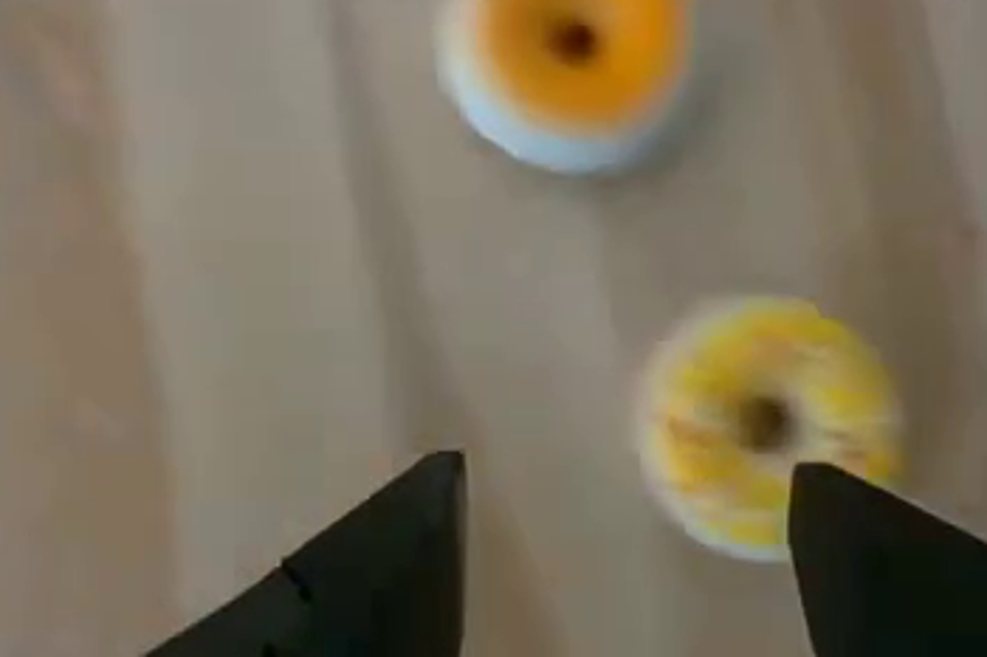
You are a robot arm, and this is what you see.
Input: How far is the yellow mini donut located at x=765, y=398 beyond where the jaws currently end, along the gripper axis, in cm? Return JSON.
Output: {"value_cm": 6.1}
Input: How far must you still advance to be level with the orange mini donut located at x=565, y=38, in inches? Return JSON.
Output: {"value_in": 3.4}
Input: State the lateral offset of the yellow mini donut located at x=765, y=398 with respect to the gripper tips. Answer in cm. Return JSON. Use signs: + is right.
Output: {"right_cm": 2.9}
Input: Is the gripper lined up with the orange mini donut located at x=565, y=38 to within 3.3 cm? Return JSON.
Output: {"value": false}
